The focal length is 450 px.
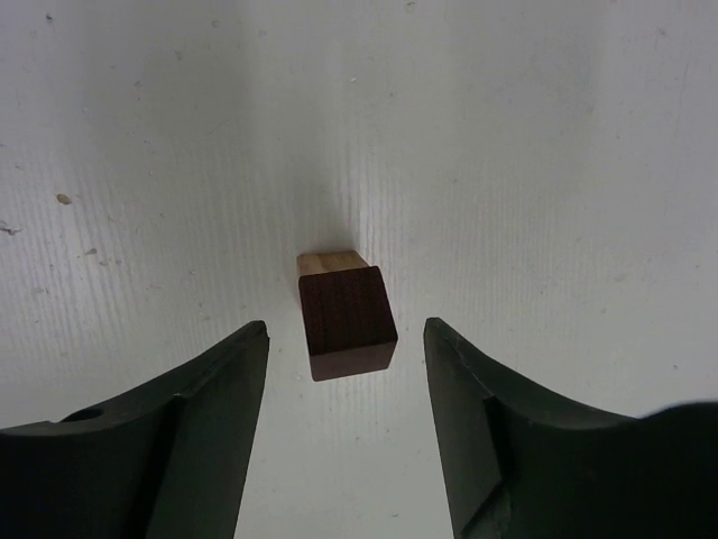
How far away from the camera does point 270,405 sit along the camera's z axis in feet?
0.75

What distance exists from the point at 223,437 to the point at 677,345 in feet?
0.92

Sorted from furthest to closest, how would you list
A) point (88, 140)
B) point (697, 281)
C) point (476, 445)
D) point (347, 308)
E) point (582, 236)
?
point (697, 281) → point (582, 236) → point (88, 140) → point (347, 308) → point (476, 445)

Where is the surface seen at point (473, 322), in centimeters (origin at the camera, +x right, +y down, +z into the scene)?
(6.1, 2.7, 23.9)

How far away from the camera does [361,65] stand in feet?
0.64

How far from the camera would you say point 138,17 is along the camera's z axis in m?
0.18

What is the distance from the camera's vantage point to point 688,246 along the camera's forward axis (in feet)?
0.83

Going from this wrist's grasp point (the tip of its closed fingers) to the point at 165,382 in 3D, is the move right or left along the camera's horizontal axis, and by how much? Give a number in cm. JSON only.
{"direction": "left", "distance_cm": 3.6}

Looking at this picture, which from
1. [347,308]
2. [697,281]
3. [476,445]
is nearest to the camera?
[476,445]

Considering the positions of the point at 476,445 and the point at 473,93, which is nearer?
the point at 476,445

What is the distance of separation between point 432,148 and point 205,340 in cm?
14.3

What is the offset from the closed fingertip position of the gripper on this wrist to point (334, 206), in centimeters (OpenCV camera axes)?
(-0.7, -5.1, 6.0)

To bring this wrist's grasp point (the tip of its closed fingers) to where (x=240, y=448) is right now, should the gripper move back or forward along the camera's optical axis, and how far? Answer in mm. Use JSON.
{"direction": "back", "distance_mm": 31}

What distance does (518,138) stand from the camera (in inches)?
8.59

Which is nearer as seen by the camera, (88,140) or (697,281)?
(88,140)

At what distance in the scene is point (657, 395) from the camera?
0.906 ft

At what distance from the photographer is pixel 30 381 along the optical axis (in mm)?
203

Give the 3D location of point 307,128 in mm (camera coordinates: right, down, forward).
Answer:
(-24, -65, 199)

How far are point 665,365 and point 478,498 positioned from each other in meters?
0.25

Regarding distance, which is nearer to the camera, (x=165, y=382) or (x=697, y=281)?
(x=165, y=382)

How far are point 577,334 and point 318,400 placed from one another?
0.15m

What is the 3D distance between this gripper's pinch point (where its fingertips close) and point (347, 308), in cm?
1.4

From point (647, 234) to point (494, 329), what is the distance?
0.10 meters

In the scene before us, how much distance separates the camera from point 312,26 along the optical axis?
0.19 m

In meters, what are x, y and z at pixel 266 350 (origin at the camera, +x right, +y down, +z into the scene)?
(-0.032, 0.026, 0.148)

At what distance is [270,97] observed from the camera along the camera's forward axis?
192 millimetres

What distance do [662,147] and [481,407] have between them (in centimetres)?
22.7
